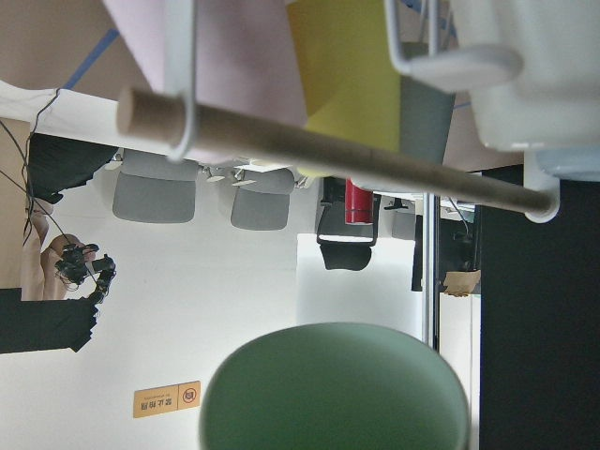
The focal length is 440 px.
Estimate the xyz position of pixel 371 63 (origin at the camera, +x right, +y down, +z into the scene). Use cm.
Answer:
(3.5, -8.0, 21.3)

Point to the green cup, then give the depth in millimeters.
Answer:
(333,390), 211 millimeters

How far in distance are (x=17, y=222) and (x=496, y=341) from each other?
43.68 inches

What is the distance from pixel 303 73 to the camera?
210 mm

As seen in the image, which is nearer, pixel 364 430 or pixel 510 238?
pixel 364 430

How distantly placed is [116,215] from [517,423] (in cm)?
205.7

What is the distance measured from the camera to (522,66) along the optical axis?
106 millimetres

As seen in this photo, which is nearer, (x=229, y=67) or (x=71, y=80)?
(x=229, y=67)

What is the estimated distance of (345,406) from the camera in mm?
209

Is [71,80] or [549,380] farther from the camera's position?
[549,380]

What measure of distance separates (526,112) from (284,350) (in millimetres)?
146

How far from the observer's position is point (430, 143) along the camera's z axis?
0.264 metres

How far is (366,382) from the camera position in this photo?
0.211 metres

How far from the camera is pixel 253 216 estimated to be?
2779mm

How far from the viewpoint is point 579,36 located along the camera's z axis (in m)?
0.127

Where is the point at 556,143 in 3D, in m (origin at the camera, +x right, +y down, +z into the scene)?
(0.090, -0.030, 0.153)

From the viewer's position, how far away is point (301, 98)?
7.75 inches

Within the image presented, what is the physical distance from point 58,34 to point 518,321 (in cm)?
92.4
